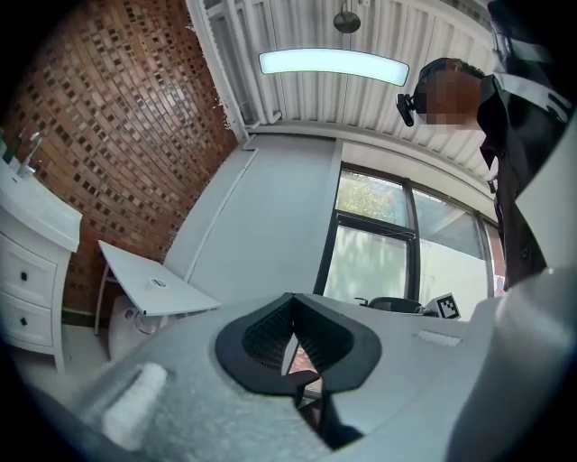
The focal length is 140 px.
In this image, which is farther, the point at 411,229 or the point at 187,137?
the point at 411,229

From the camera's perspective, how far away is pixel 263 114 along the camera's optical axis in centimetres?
138.6

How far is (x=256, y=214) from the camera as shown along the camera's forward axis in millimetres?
1148

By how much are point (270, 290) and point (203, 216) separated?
0.960 meters

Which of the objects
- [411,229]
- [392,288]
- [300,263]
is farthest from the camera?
[411,229]

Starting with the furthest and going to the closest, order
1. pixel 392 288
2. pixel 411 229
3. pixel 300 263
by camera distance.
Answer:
pixel 411 229 → pixel 392 288 → pixel 300 263

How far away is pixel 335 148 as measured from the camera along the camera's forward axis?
139.8 centimetres

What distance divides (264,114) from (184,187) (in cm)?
127.5

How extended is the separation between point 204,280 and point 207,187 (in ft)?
3.321

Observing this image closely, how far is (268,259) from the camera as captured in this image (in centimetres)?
96.7

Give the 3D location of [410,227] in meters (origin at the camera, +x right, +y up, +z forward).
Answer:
(1.353, -0.003, 1.248)

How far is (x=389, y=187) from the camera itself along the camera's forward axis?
1.537 metres

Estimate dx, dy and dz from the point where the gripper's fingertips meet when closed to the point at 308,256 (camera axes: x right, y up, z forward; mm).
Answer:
(114, -144, 795)

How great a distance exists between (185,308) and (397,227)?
1.809m

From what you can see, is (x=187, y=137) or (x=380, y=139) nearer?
(x=187, y=137)

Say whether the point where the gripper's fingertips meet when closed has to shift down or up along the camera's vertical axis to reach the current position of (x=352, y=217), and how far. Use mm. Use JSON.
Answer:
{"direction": "up", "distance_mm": 161}

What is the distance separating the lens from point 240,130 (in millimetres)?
1617

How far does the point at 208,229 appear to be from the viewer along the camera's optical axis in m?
1.104

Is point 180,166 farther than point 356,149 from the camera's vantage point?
No

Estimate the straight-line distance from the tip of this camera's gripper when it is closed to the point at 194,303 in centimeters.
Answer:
83.5

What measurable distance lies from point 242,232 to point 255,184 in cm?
52.2

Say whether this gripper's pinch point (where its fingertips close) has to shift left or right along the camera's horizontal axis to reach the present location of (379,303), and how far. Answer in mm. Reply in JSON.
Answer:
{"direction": "right", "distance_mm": 490}

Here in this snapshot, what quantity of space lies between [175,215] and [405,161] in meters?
2.693

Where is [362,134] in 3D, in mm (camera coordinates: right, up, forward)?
(874, 1128, 1354)

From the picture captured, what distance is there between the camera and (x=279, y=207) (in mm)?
1153

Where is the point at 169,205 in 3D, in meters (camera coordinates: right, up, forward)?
(-1.119, 0.207, 1.010)

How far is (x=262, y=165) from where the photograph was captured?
4.688 feet
